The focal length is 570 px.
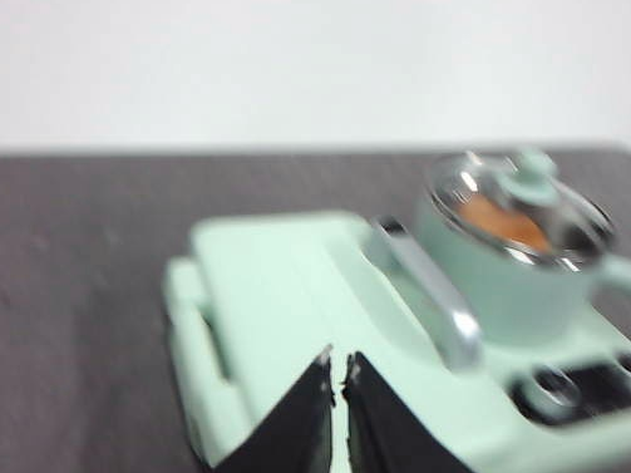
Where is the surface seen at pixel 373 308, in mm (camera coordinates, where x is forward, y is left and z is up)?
(414, -42, -52)

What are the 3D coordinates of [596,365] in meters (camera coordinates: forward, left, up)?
(0.448, -0.224, -0.103)

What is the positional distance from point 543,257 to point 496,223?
0.179 ft

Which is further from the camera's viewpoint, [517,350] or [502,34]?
[502,34]

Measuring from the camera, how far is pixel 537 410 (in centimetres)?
39.3

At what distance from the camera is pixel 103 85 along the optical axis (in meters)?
0.699

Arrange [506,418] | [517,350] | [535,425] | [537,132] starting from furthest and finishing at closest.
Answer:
[537,132], [517,350], [535,425], [506,418]

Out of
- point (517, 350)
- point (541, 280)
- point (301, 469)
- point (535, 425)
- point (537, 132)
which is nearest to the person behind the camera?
point (301, 469)

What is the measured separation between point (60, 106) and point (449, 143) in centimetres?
58.6

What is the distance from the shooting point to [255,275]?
16.84 inches

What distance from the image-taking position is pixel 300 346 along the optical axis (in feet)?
1.216

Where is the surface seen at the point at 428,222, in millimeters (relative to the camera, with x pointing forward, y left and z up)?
(458, -92, 11)

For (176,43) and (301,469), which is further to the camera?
(176,43)

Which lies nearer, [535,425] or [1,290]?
[535,425]

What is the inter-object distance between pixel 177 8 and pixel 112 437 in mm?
495

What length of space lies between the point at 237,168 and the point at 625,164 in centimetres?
70.7

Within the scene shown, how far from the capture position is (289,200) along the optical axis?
0.715m

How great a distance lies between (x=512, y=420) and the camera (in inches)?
13.78

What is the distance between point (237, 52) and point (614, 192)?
624mm

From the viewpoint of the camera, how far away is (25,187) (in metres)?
0.643

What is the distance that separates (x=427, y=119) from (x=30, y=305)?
0.635 m

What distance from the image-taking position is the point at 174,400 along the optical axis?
430 millimetres

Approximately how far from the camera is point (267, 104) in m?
0.790
